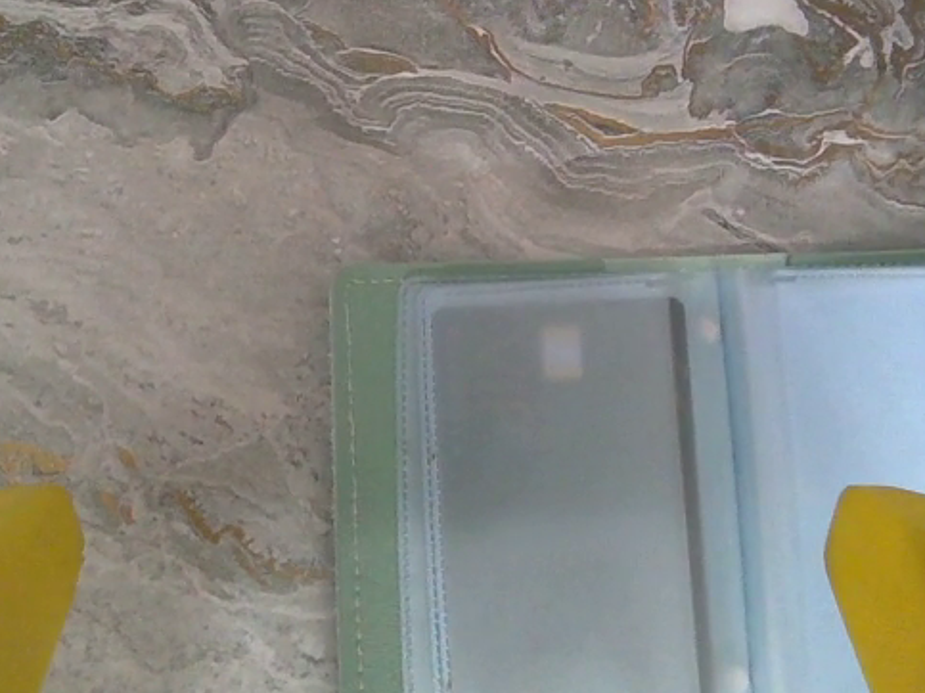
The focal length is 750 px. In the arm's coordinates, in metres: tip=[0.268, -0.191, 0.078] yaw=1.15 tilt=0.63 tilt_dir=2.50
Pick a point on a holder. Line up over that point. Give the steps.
Holder: pixel (893, 439)
Spot straight below the gripper: (404, 468)
Error right in the picture ≈ 0.110 m
Error up in the picture ≈ 0.004 m
Picture right, in the arm's axes = (cos(yaw), sin(yaw)) = (cos(1.15), sin(1.15)) = (0.408, 0.913)
Picture up, in the arm's axes = (-sin(yaw), cos(yaw)) = (-0.913, 0.408)
Move = error right × picture right + error up × picture up = 0.110 × (0.408, 0.913) + 0.004 × (-0.913, 0.408) = (0.041, 0.102) m
Goal = tip + move = (0.268, -0.191) + (0.041, 0.102) = (0.309, -0.089) m
Distance to move = √(0.041² + 0.102²) = 0.110 m
Lined up already (within 0.02 m)? 0.110 ≥ 0.02, so no
